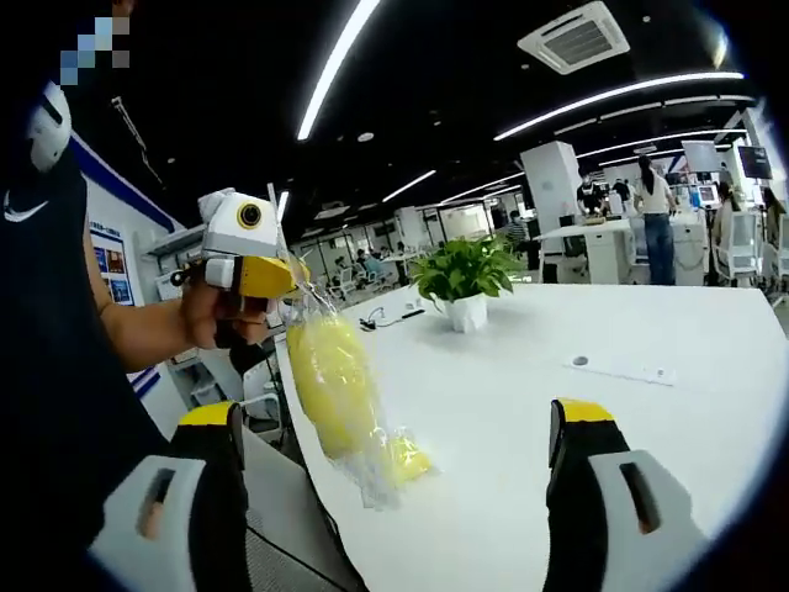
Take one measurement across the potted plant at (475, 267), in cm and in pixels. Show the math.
Real size ≈ 28.9 cm
Endpoints: (442, 301), (501, 242)
Apparent size = √((501 − 442)² + (301 − 242)²) = 83 px
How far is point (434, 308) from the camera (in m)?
1.270
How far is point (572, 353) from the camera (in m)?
0.526
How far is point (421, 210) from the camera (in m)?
5.840
